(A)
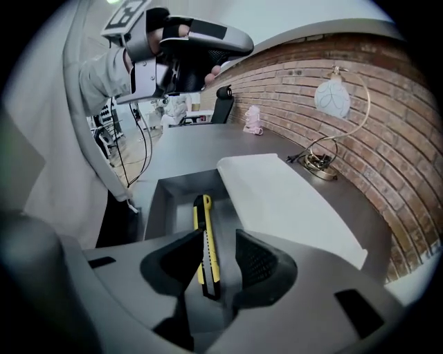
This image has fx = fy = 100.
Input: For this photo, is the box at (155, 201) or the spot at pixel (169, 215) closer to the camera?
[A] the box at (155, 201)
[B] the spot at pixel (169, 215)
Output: A
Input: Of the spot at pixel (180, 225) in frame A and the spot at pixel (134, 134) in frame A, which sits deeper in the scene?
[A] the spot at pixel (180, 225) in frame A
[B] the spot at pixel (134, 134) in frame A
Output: B
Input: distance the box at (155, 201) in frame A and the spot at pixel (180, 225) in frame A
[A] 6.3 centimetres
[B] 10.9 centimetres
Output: A
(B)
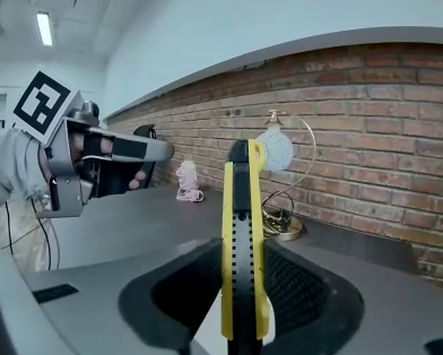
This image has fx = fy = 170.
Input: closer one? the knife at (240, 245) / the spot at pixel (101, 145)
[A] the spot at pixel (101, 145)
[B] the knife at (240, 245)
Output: B
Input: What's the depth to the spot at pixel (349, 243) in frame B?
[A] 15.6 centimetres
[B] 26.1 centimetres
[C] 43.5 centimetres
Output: C
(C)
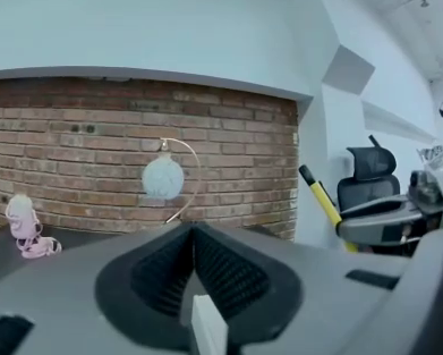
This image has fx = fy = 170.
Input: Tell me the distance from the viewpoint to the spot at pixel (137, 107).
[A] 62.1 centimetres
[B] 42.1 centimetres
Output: A
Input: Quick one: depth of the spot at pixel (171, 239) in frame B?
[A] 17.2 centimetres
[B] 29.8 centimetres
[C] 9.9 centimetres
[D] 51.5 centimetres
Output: D
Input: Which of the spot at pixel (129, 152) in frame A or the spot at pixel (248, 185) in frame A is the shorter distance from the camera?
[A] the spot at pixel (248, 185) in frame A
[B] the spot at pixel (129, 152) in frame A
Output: A
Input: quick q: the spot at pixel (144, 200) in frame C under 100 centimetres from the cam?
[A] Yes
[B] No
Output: A
